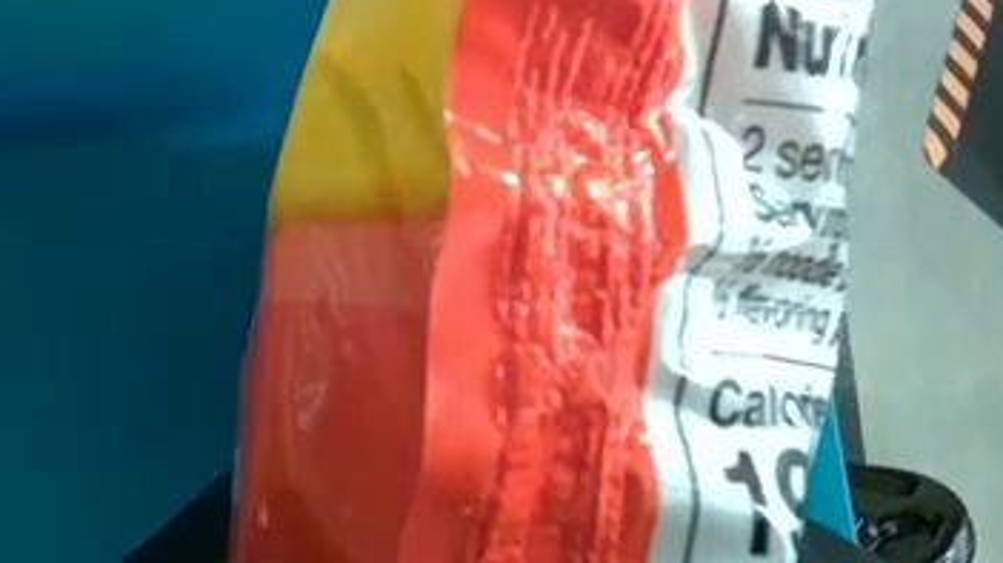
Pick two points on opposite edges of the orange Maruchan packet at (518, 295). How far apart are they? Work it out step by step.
Real size ≈ 3.9 cm
Edges: (265, 273), (840, 325)
Size in the image = √((840 − 265)² + (325 − 273)²) = 577 px
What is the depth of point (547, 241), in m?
0.056
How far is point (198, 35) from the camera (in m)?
0.122
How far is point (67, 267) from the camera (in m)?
0.153
